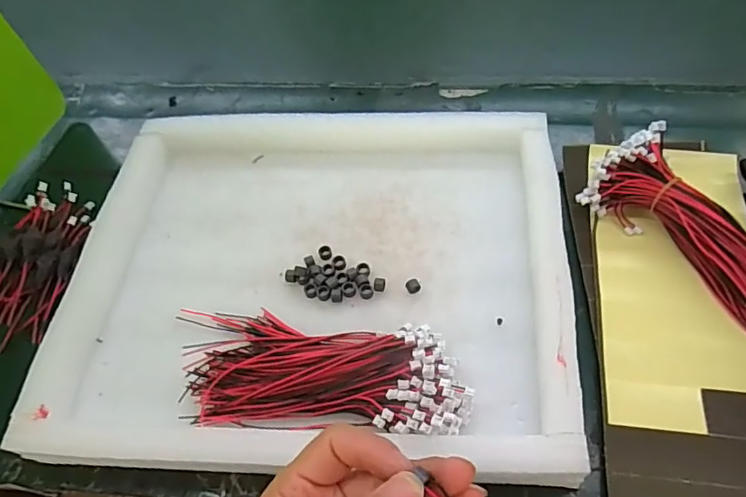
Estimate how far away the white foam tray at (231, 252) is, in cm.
39.0
